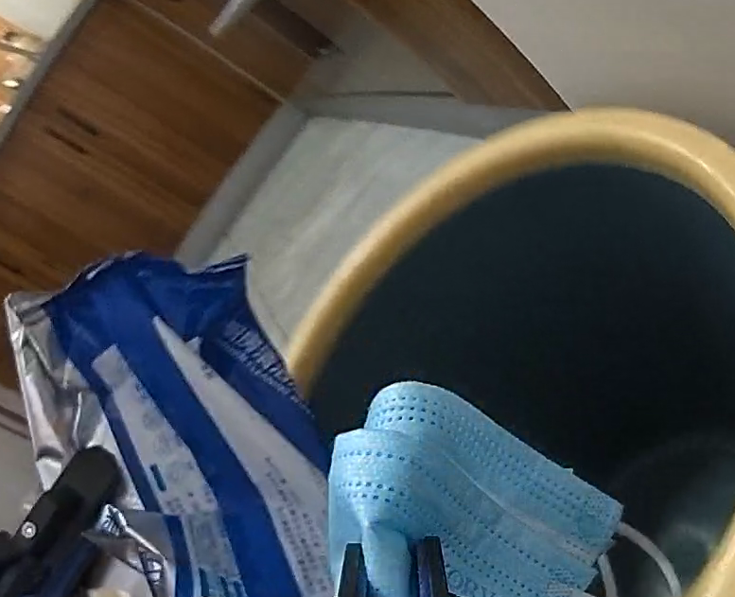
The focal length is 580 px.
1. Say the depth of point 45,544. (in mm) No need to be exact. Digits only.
145
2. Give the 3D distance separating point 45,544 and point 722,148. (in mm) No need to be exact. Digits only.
240
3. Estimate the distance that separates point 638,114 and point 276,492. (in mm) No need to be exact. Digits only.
182
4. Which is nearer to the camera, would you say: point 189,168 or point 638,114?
point 638,114
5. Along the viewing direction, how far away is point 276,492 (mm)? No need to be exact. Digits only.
170
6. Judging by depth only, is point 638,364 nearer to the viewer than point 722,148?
No
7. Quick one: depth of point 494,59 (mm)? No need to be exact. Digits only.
530
